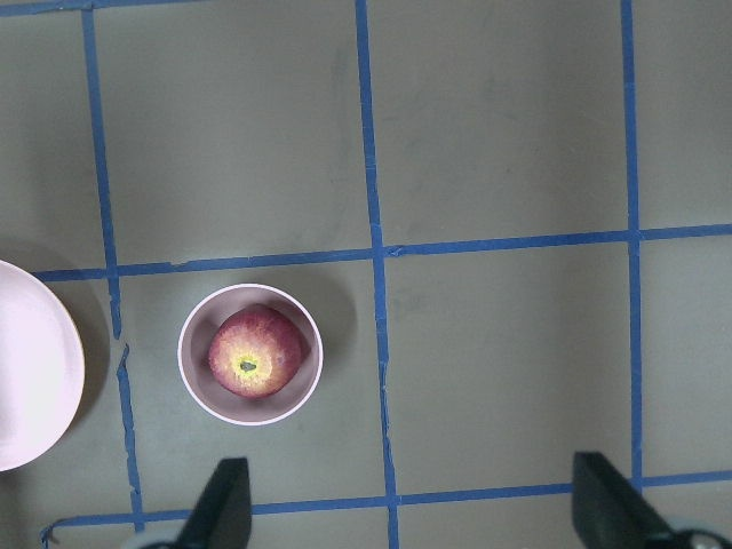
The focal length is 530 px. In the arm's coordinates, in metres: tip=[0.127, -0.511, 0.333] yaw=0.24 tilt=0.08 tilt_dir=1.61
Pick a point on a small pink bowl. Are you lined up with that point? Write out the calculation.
Small pink bowl: at (240, 411)
Where the gripper would land: (379, 328)
Gap right in the image: about -0.125 m
Gap up in the image: about -0.066 m
Image right, in the arm's axes = (cos(yaw), sin(yaw)) = (cos(0.24), sin(0.24)) = (0.971, 0.238)
Image up, in the arm's axes = (-sin(yaw), cos(yaw)) = (-0.238, 0.971)
Move = gap right * image right + gap up * image up = -0.125 * (0.971, 0.238) + (-0.066) * (-0.238, 0.971) = (-0.106, -0.094) m
Target = tip + move = (0.127, -0.511) + (-0.106, -0.094) = (0.021, -0.605) m
Length of the move = sqrt((-0.106)^2 + (-0.094)^2) = 0.142 m
Lined up (within 0.02 m)? 0.142 >= 0.02, so no
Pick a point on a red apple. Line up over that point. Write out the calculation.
Red apple: at (255, 351)
Where the gripper would land: (379, 328)
Gap right in the image: about -0.106 m
Gap up in the image: about -0.010 m
Image right, in the arm's axes = (cos(yaw), sin(yaw)) = (cos(0.24), sin(0.24)) = (0.971, 0.238)
Image up, in the arm's axes = (-sin(yaw), cos(yaw)) = (-0.238, 0.971)
Move = gap right * image right + gap up * image up = -0.106 * (0.971, 0.238) + (-0.010) * (-0.238, 0.971) = (-0.101, -0.035) m
Target = tip + move = (0.127, -0.511) + (-0.101, -0.035) = (0.026, -0.546) m
Length of the move = sqrt((-0.101)^2 + (-0.035)^2) = 0.107 m
Lined up already (within 0.02 m)? 0.107 >= 0.02, so no
